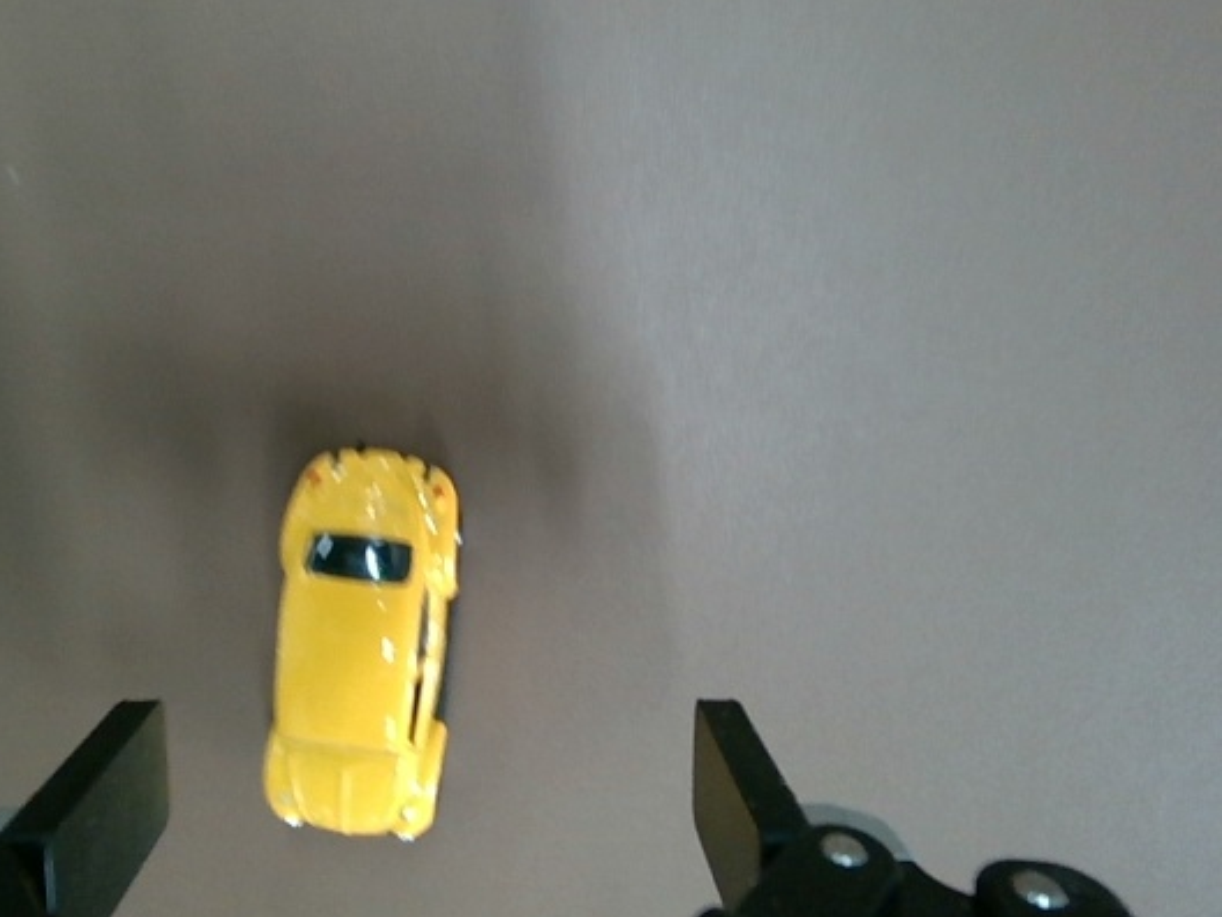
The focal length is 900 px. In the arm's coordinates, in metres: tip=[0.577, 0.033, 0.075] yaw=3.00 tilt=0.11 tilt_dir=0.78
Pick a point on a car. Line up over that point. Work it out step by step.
Car: pixel (362, 649)
Where the gripper would land: (471, 552)
Offset right in the image ≈ -0.024 m
Offset up in the image ≈ -0.011 m
Image right, in the arm's axes = (cos(yaw), sin(yaw)) = (cos(3.00), sin(3.00)) = (-0.990, 0.141)
Image up, in the arm's axes = (-sin(yaw), cos(yaw)) = (-0.141, -0.990)
Move = offset right × image right + offset up × image up = -0.024 × (-0.990, 0.141) + (-0.011) × (-0.141, -0.990) = (0.025, 0.008) m
New position = tip + move = (0.577, 0.033) + (0.025, 0.008) = (0.602, 0.041) m
Distance to move = √(0.025² + 0.008²) = 0.026 m
Already lined up (within 0.02 m)? 0.026 ≥ 0.02, so no
